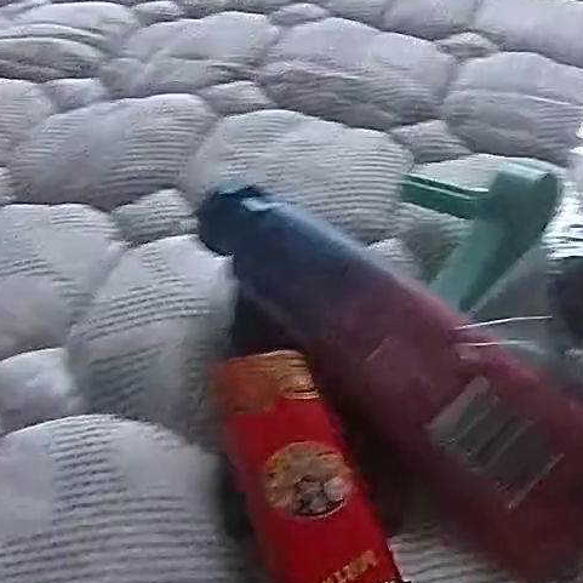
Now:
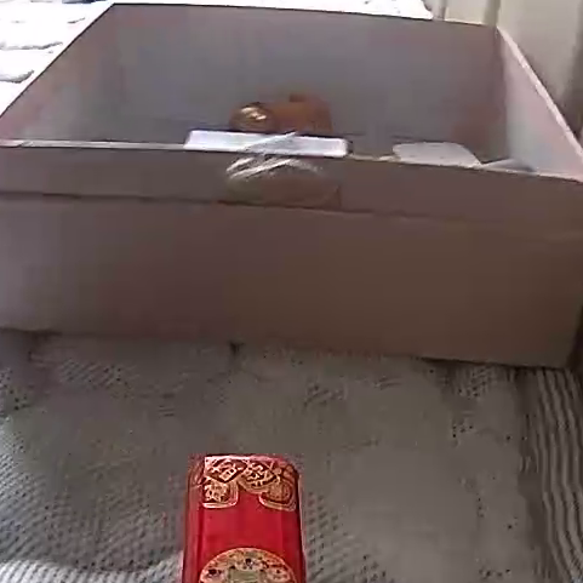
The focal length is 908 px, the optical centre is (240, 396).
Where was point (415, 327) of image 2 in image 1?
out of view
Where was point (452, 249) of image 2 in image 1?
out of view
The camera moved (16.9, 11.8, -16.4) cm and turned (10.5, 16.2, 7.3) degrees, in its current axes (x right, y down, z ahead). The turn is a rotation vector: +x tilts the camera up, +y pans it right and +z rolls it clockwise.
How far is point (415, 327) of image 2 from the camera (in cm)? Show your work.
Same point in image 1: out of view, so can't triangulate
Depth by eye ≈ 28.4 cm
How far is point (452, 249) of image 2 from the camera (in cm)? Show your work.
Same point in image 1: out of view, so can't triangulate
Depth by eye ≈ 26.6 cm
